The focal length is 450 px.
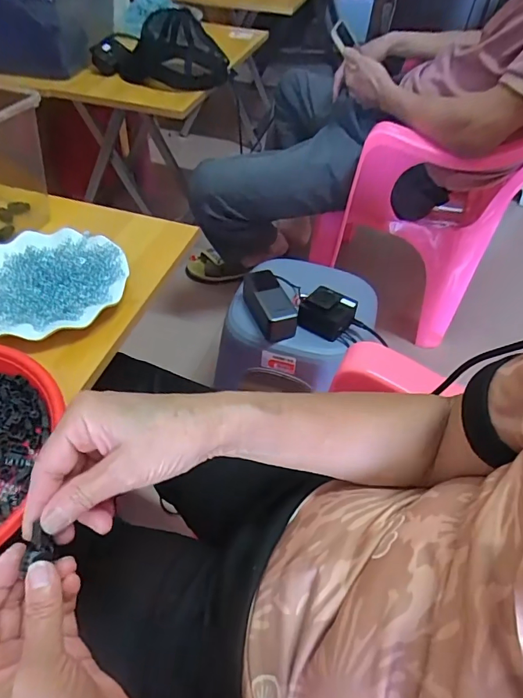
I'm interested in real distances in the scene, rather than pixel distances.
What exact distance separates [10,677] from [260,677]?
151 mm

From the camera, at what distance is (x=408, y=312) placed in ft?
5.699

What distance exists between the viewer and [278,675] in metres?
0.268

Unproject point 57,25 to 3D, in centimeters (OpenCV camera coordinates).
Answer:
(-40.9, -64.0, 94.9)

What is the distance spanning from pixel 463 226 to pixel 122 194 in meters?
0.937

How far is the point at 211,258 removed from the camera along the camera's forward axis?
4.627 feet

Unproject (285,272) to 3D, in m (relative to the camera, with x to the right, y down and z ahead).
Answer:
(0.045, -0.144, 0.905)

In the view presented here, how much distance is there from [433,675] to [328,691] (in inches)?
2.40

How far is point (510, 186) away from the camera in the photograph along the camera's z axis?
1027 millimetres

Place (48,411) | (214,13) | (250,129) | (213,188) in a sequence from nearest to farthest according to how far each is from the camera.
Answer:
(48,411) → (213,188) → (214,13) → (250,129)

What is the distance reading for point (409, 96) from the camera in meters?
0.978

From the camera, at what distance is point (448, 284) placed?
117.4 cm

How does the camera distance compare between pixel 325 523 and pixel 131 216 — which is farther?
pixel 131 216

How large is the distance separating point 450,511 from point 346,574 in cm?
8.0

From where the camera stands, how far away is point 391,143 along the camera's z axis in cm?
91.7

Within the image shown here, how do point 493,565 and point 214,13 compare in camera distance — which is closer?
point 493,565

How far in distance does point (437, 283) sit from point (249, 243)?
479 millimetres

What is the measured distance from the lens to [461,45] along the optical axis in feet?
3.452

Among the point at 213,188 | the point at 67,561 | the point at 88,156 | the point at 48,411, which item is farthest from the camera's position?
the point at 88,156

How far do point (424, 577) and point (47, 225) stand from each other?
62.2 centimetres

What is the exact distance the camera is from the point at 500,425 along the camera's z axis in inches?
11.56

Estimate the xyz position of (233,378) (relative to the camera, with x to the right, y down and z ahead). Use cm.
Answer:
(-5.3, 5.8, 83.8)

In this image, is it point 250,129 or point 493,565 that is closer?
point 493,565
